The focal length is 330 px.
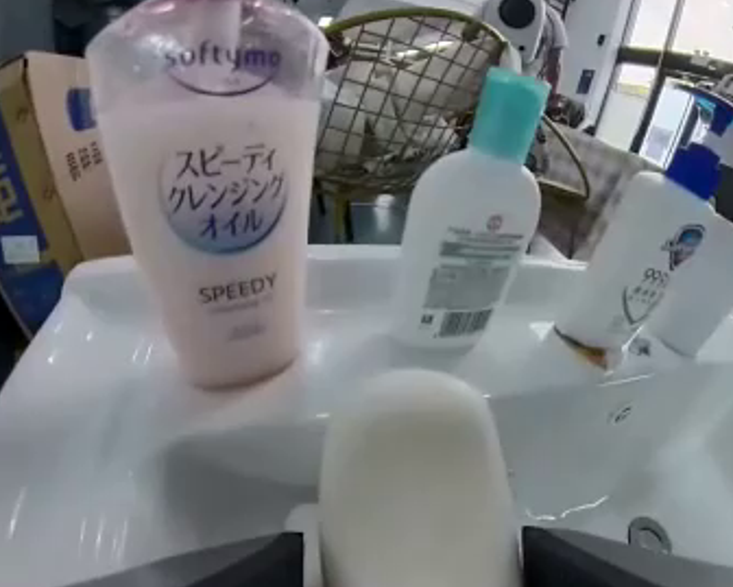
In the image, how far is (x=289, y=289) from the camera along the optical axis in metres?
0.130

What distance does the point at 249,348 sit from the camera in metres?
0.131

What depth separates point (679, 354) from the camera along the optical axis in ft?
0.676

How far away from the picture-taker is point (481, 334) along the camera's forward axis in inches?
6.84

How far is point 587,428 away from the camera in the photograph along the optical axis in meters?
0.182

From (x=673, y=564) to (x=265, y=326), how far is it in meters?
0.143

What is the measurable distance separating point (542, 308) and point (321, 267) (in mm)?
154

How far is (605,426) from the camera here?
188 millimetres

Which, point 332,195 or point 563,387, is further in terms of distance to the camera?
point 332,195

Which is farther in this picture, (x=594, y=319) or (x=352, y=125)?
(x=352, y=125)

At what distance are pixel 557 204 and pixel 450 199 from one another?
1.134 meters

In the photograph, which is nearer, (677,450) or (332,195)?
(677,450)

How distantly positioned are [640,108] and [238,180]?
6.289 meters

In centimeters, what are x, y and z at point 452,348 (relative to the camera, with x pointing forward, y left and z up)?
(17.1, -4.6, -2.8)

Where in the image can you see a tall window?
(707, 20)

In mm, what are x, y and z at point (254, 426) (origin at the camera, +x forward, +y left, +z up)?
(128, 48, -53)

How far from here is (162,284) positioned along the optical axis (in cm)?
10.9

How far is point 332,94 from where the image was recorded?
0.474m
